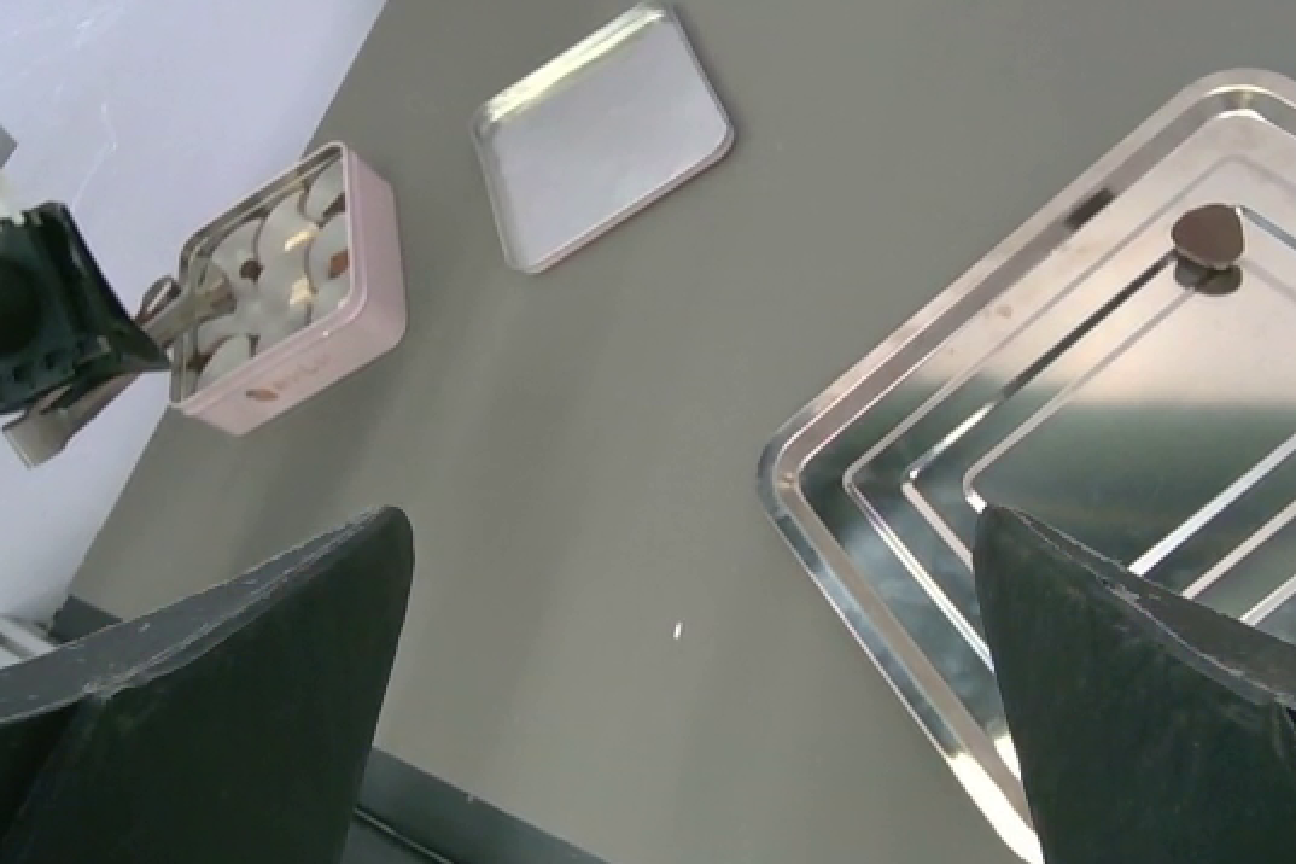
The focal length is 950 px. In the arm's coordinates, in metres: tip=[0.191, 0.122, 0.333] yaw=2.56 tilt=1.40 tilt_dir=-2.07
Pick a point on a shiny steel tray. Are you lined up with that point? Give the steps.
Shiny steel tray: at (1258, 433)
Going straight down, the gripper lands at: (1012, 777)
Gap right in the picture ≈ 0.130 m
Gap up in the picture ≈ 0.137 m
Picture right, in the arm's axes = (cos(yaw), sin(yaw)) = (cos(2.56), sin(2.56)) = (-0.836, 0.549)
Picture up, in the arm's axes = (-sin(yaw), cos(yaw)) = (-0.549, -0.836)
Move = gap right × picture right + gap up × picture up = 0.130 × (-0.836, 0.549) + 0.137 × (-0.549, -0.836) = (-0.184, -0.043) m
Goal = tip + move = (0.191, 0.122) + (-0.184, -0.043) = (0.007, 0.079) m
Distance to move = √((-0.184)² + (-0.043)²) = 0.189 m
Lined up (within 0.02 m)? 0.189 ≥ 0.02, so no
